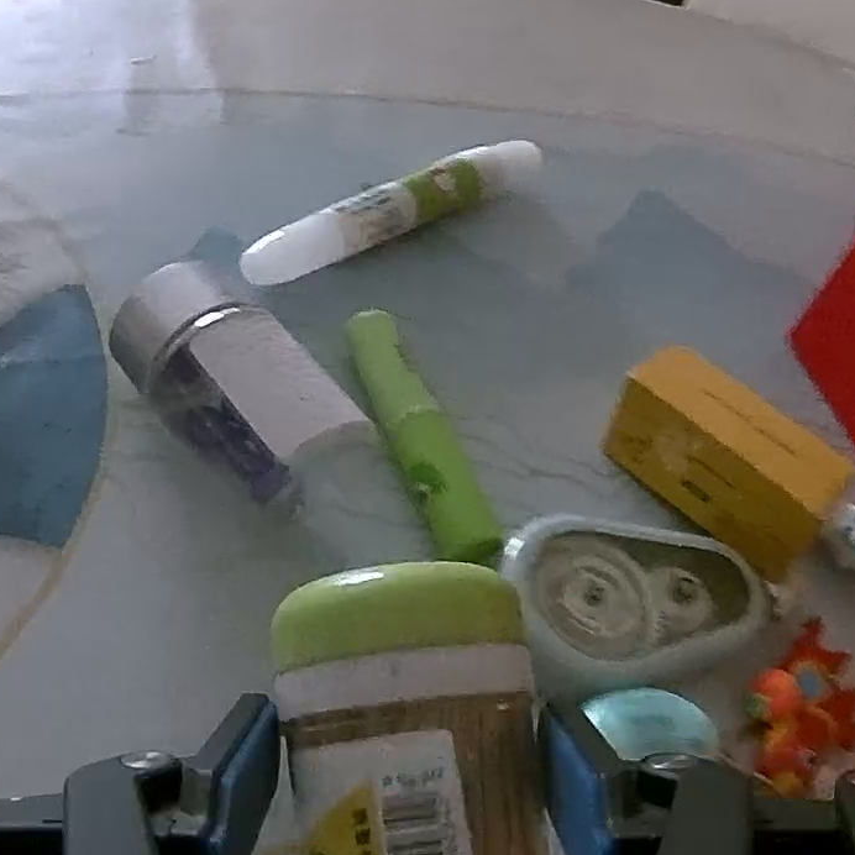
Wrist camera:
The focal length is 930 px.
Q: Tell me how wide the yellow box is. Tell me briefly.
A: The width across the yellow box works out to 4.1 cm.
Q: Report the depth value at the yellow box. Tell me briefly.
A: The yellow box lies at roughly 24.8 cm from the camera.
